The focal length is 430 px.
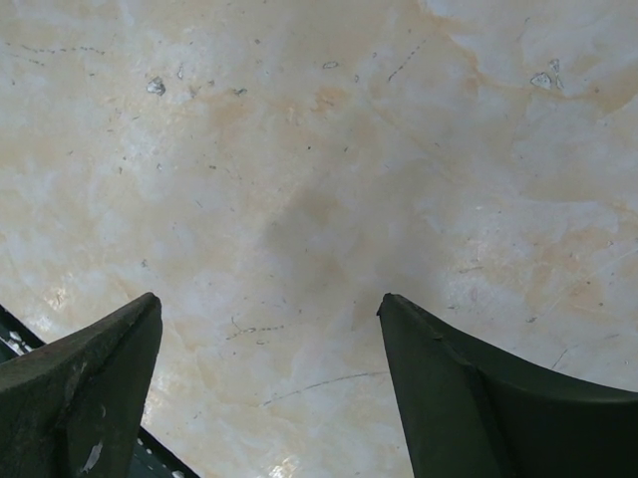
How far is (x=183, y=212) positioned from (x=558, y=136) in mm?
170

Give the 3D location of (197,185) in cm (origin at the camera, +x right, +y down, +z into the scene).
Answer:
(-6.0, -2.6, 21.0)

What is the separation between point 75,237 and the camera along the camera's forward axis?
8.92 inches

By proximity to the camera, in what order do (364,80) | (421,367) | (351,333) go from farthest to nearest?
1. (351,333)
2. (364,80)
3. (421,367)

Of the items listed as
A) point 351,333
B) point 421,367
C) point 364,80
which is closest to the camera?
point 421,367

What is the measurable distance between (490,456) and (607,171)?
0.491 ft

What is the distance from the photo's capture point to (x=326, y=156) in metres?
0.197

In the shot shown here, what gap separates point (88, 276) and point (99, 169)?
0.060 metres

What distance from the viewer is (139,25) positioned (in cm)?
19.9

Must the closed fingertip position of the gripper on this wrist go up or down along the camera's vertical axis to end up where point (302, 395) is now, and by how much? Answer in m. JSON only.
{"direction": "down", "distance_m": 0.060}

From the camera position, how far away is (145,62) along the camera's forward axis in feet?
0.663

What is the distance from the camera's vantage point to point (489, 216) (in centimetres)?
19.1

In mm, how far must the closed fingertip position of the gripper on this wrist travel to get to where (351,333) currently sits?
74

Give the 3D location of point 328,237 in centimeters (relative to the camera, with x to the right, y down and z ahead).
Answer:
(0.4, -0.1, 20.4)

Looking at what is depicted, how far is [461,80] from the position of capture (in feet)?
0.599

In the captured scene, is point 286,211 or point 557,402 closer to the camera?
point 557,402

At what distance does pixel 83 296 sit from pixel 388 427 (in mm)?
180

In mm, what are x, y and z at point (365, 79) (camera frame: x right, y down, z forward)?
(20, -69, 188)

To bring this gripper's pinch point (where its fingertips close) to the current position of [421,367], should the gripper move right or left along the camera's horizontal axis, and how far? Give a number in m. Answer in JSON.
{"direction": "right", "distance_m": 0.041}

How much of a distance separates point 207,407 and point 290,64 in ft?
0.600

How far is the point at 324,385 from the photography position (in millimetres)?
219

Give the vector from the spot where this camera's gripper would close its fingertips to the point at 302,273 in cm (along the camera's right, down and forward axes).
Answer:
(0.7, -0.5, 6.1)

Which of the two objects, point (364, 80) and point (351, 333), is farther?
point (351, 333)

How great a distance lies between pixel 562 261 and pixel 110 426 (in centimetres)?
18.2

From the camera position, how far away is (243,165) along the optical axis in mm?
204

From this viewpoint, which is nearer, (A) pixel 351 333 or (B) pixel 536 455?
(B) pixel 536 455

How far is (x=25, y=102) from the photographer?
0.709 feet
